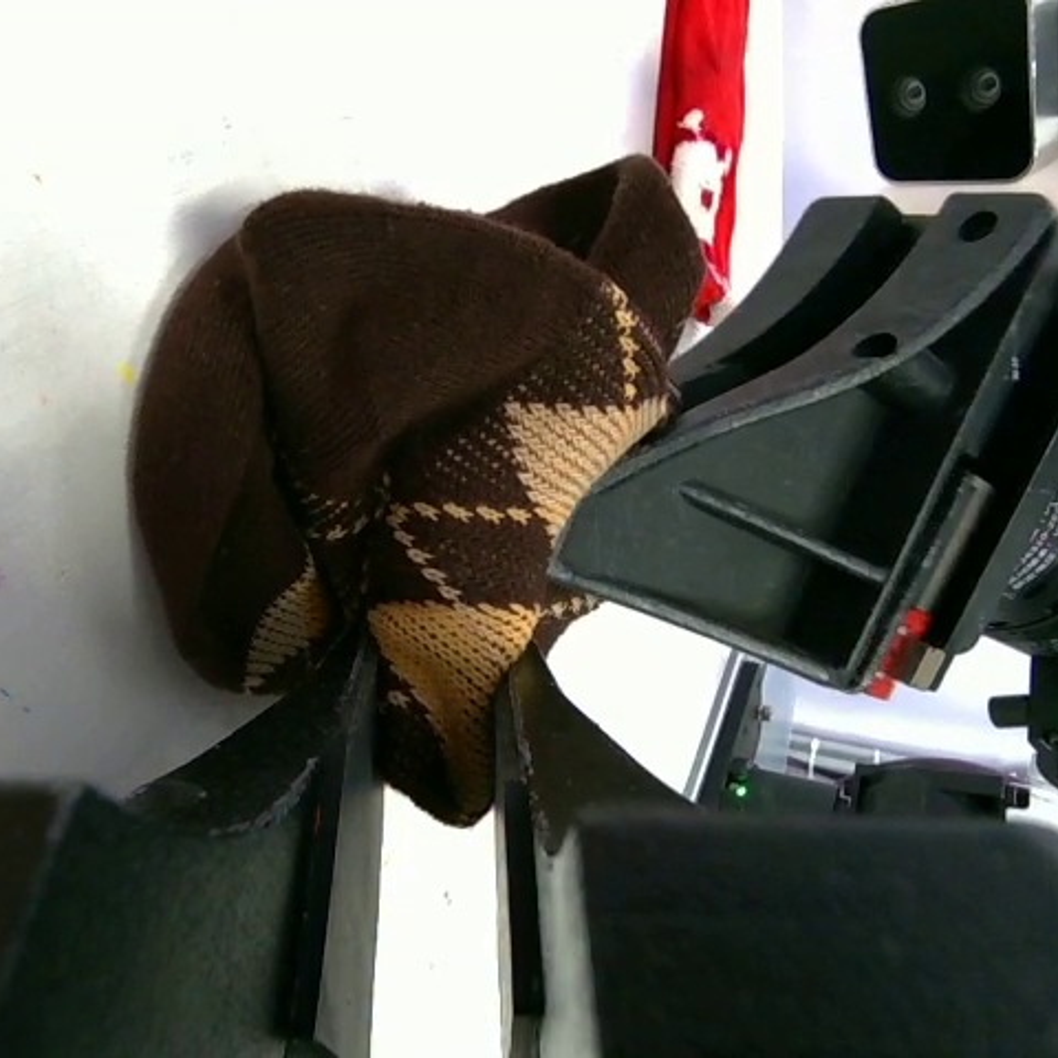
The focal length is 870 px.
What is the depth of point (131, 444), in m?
0.115
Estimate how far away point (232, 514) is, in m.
0.123
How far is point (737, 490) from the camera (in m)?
0.158
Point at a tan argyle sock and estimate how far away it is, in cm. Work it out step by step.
Position in the image: (408, 406)
Endpoints: (161, 326), (576, 504)
Size in pixels = √((576 - 161)² + (504 - 326)²) = 452 px
Actual size ≈ 6.2 cm
Distance from the camera = focal length · actual size / size in pixels = 870 · 6.2 / 452 = 11.9 cm
